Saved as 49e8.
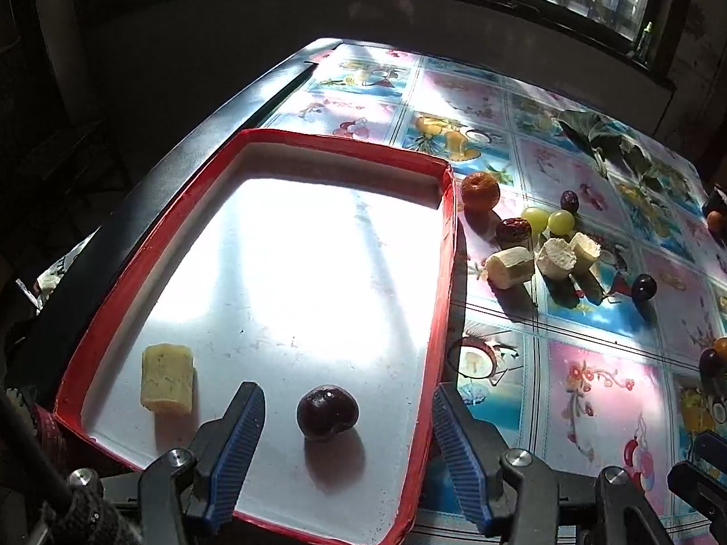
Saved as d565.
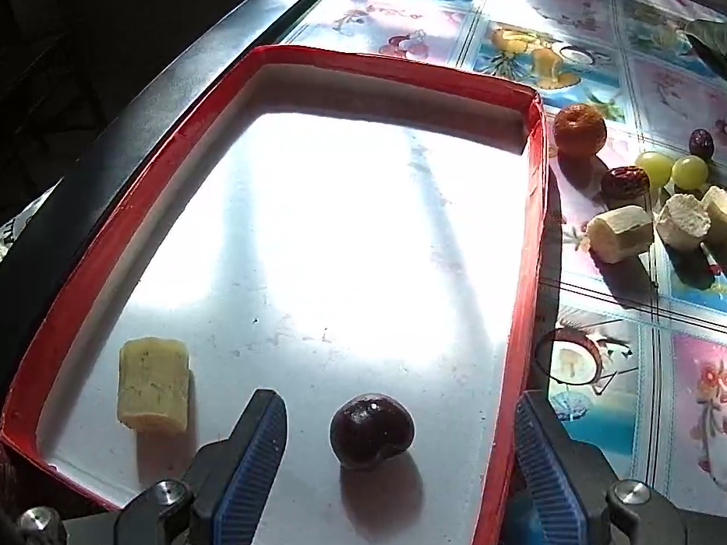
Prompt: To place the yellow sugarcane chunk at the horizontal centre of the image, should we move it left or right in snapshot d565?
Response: Right.

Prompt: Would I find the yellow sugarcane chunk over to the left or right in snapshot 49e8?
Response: Left.

